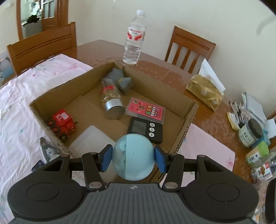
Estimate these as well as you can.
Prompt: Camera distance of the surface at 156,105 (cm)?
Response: 31 cm.

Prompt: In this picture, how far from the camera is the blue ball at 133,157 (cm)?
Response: 12 cm.

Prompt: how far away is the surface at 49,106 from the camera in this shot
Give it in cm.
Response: 23 cm.

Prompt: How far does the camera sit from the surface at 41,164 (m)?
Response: 0.17 m.

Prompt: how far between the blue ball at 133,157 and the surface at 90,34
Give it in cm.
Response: 185 cm.

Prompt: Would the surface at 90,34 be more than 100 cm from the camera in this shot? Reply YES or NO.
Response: YES.

